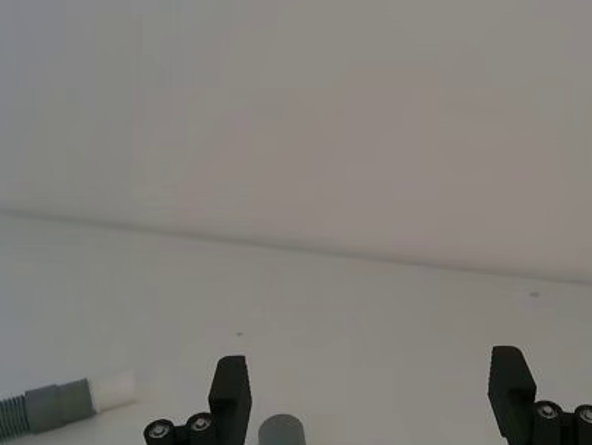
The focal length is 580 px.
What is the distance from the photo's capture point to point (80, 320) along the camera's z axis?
0.487 meters

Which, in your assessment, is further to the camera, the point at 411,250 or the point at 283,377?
the point at 411,250

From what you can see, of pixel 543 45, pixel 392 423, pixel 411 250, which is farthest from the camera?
pixel 411 250

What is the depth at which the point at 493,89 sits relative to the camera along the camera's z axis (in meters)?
0.499

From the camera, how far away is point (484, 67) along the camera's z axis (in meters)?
0.492

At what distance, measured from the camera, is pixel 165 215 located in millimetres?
670

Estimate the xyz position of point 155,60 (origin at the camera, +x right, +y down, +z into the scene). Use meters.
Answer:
(-0.137, -0.158, 0.584)

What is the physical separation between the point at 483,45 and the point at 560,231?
196mm

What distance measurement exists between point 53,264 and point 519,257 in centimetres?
46.1

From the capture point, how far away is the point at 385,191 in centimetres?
57.8

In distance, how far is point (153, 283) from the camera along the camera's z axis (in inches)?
21.13

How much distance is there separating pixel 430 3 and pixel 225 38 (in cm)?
19.2

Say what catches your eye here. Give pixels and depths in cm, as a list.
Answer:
- cuffs (59, 406): 38.0 cm

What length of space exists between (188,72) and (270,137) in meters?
0.100

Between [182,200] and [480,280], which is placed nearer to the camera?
[480,280]

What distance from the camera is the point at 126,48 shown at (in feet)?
1.926

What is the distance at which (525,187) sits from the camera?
531 millimetres

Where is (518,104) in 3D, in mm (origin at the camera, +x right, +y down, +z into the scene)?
(198, -105, 498)
